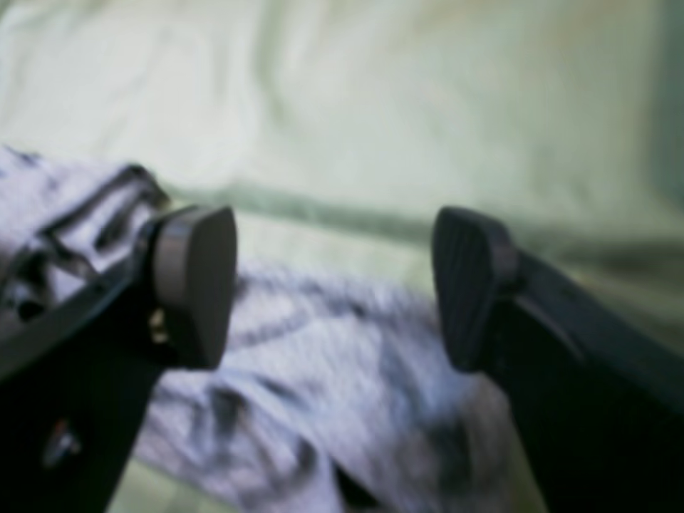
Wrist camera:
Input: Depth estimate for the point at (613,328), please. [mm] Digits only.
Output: 64
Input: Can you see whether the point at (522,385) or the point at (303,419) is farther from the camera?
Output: point at (303,419)
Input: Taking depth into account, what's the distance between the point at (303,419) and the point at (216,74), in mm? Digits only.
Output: 268
